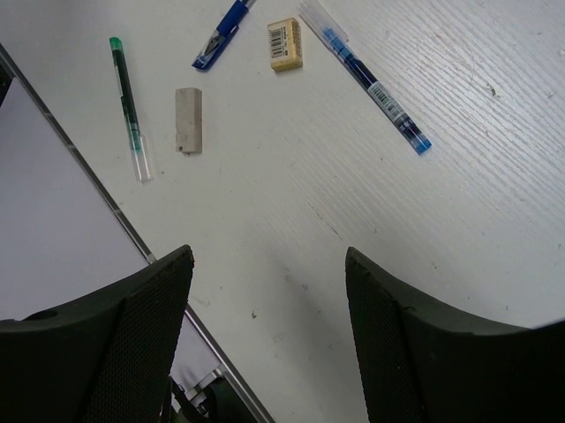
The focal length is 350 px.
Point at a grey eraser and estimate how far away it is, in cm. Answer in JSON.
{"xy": [187, 97], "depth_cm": 29.5}
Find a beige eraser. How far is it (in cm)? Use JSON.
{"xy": [285, 43], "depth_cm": 25.4}
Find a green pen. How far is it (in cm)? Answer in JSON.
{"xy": [138, 145], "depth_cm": 33.2}
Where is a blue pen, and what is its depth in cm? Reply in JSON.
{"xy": [316, 18], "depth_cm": 25.5}
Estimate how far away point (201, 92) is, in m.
0.301
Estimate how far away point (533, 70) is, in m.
0.205
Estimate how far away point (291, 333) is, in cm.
28.7
